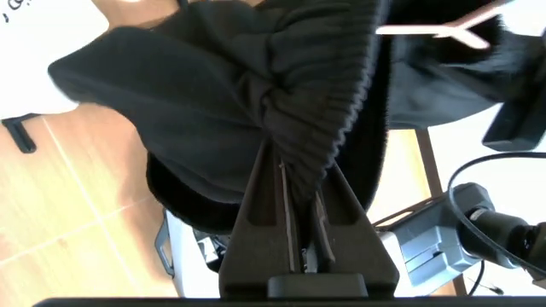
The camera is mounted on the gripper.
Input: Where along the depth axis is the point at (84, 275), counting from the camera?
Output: approximately 44.1 inches
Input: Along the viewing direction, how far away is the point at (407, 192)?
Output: approximately 63.6 inches
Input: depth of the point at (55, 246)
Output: approximately 42.6 inches
